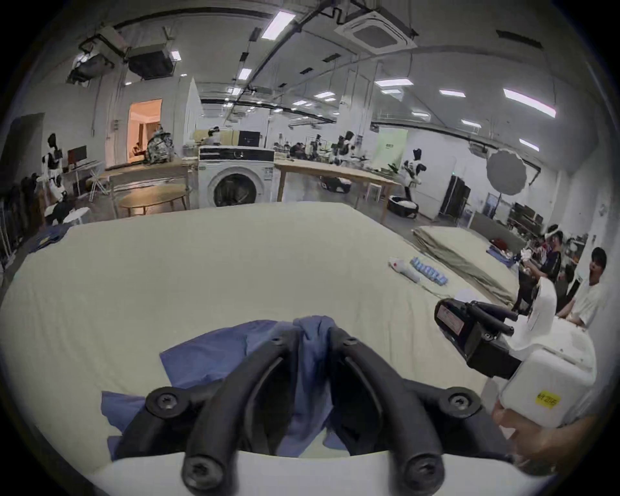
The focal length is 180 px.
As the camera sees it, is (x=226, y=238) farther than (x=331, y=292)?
Yes

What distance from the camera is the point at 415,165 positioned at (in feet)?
10.58

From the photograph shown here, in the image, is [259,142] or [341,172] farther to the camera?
[259,142]

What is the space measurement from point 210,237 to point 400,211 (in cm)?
388.2

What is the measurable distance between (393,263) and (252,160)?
120.1 centimetres

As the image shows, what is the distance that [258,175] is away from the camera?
1.34m

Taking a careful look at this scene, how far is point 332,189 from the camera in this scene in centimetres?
430.8

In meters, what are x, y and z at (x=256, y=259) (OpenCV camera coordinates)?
(-0.160, 0.033, 0.534)

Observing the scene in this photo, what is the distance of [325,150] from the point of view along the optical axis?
6254mm

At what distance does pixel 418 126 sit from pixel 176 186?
405.00 inches

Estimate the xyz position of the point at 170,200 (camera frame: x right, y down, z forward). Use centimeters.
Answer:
(-113.6, -38.6, 118.0)

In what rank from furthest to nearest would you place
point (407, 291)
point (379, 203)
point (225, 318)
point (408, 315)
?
point (379, 203) → point (407, 291) → point (408, 315) → point (225, 318)

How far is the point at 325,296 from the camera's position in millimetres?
456

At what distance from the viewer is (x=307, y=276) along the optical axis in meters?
0.51

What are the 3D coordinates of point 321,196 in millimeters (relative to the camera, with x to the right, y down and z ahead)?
(258, -1187, 4098)

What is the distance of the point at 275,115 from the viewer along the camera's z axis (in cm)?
667.1

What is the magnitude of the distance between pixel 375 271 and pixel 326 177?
4.17m

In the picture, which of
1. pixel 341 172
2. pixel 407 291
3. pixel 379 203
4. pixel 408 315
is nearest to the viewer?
pixel 408 315

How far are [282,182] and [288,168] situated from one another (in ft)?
0.52

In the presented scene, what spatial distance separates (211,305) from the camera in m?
0.35

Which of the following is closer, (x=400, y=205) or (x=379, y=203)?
(x=400, y=205)

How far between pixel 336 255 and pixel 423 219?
14.783 ft

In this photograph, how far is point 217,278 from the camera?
43.2 centimetres
